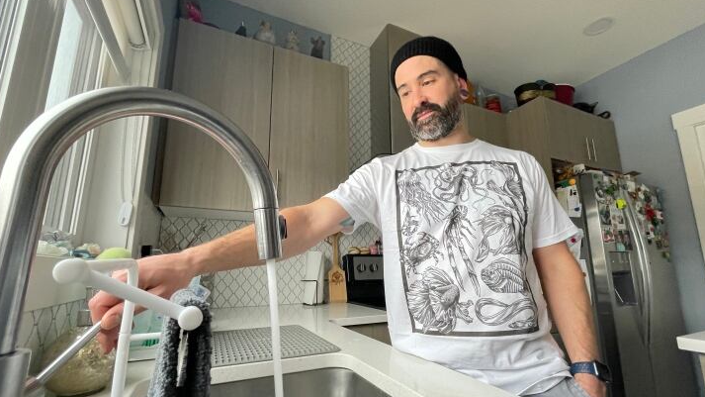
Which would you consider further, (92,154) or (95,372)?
(92,154)

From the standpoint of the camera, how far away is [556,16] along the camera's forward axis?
2154 millimetres

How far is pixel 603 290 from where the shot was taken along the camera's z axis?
185cm

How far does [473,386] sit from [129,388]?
1.92ft

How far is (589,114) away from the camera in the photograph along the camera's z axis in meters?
2.57

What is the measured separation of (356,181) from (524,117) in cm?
199

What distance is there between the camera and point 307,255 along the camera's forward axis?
6.63 ft

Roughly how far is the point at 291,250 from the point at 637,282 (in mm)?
2122

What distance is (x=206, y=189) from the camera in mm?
1552

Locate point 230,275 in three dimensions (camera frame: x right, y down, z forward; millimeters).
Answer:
(-630, 399, 1828)

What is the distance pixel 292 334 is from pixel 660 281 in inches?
91.7

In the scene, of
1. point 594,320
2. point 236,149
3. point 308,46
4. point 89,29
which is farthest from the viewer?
point 308,46

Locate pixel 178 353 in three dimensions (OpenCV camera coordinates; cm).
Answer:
(-14, 13, 29)

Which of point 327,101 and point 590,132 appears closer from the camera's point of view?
point 327,101

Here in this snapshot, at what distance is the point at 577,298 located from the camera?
94 centimetres

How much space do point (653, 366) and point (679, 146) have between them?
1.45 meters

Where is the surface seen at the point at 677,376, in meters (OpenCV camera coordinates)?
(1.87, 1.02, 1.98)

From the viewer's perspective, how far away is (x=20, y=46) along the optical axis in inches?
23.7

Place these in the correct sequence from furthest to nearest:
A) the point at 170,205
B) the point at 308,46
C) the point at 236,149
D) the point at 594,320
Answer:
the point at 308,46 → the point at 594,320 → the point at 170,205 → the point at 236,149

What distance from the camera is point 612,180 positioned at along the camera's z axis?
6.76 feet

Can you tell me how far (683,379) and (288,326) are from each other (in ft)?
7.82

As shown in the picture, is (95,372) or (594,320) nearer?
(95,372)

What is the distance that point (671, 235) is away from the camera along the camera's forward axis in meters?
2.33
